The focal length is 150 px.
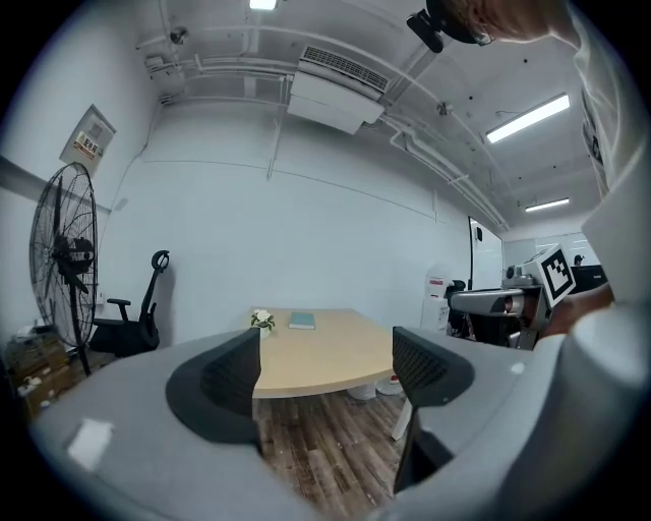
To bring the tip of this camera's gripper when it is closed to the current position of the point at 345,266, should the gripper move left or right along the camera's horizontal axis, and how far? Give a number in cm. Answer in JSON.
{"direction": "right", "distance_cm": 18.9}

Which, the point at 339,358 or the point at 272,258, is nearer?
the point at 339,358

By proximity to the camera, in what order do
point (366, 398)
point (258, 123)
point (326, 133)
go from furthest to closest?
point (326, 133) → point (258, 123) → point (366, 398)

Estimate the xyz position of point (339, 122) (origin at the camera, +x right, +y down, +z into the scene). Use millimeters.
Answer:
(142, -1520, 1385)

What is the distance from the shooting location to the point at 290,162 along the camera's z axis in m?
1.457

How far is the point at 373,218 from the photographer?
176.0 cm

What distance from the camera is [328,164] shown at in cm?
159.8

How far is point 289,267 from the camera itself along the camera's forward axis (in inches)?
55.39

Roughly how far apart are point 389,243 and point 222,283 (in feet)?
6.067

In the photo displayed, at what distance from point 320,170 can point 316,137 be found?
1.587 ft

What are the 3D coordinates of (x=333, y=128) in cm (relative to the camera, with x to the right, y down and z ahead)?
(8.6, -169.5, 165.5)

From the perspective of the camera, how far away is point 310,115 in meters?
1.301

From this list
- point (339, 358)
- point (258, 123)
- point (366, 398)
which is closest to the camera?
point (339, 358)

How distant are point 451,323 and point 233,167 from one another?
3567mm

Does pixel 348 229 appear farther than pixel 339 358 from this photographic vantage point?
Yes

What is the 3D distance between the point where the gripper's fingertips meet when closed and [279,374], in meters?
0.500

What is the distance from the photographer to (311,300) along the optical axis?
1.460m

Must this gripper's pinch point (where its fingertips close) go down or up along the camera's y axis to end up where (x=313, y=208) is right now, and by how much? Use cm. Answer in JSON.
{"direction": "up", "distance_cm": 56.4}

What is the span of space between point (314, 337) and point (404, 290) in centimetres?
154.0

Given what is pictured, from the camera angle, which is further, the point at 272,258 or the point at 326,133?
the point at 326,133

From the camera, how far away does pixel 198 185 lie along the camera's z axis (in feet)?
3.727

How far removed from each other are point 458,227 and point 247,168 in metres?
3.639

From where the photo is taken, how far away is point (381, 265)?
1.764 metres

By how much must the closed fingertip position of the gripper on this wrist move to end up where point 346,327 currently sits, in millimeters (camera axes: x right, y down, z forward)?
(129, 426, 898)

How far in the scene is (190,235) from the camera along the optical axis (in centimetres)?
111.1

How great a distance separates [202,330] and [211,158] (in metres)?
1.674

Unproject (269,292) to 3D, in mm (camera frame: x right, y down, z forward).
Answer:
(-523, 313, 1331)
